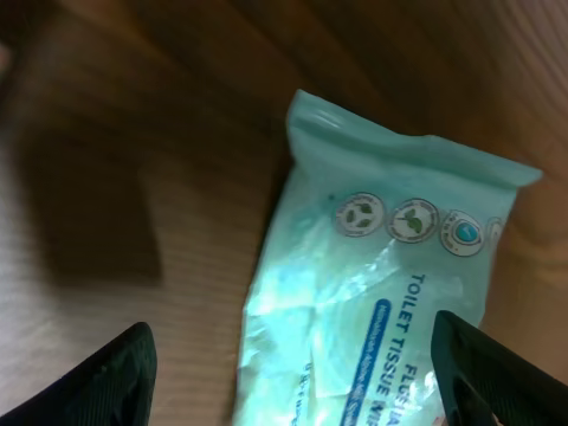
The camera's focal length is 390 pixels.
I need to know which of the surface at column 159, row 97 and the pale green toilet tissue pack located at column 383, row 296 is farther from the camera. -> The pale green toilet tissue pack located at column 383, row 296
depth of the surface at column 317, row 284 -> 127 mm
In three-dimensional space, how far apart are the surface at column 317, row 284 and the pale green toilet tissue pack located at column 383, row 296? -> 21 mm
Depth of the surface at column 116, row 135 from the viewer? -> 97 mm
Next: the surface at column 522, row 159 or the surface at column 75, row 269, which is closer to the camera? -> The surface at column 75, row 269
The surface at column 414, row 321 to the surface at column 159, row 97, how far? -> 100 mm
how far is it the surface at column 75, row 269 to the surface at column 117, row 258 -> 11 mm
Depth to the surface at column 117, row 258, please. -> 107 mm
